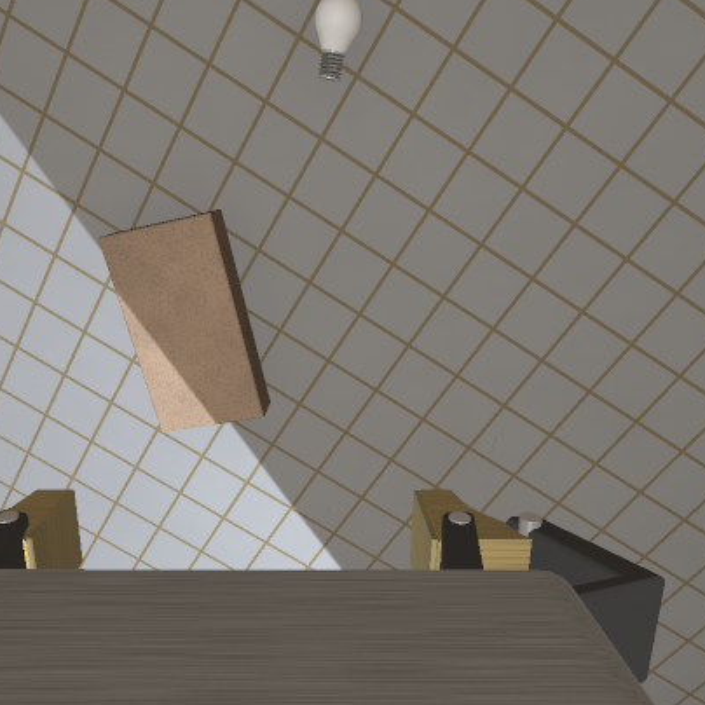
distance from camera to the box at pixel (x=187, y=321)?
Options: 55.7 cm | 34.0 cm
34.0 cm
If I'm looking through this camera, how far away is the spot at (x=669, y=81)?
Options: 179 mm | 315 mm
315 mm
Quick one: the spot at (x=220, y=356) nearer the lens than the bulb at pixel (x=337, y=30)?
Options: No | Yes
No
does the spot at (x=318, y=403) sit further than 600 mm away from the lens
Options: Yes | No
No
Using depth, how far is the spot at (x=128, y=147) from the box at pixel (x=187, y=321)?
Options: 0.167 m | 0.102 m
0.102 m
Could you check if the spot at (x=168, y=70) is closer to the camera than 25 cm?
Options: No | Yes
No
